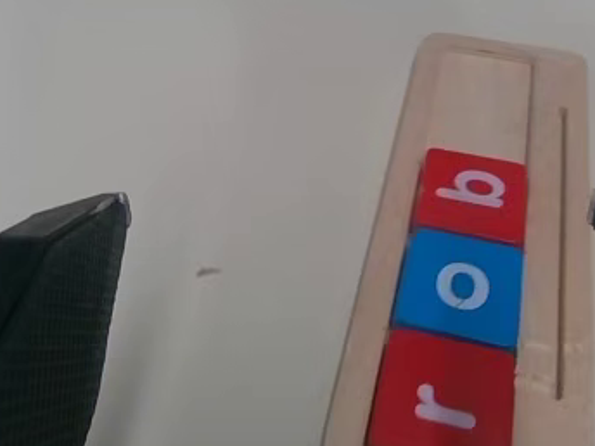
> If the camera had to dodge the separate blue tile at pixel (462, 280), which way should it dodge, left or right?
Left.
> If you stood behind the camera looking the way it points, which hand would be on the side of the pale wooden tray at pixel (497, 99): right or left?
Right.
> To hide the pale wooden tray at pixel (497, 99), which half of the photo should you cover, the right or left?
Right.
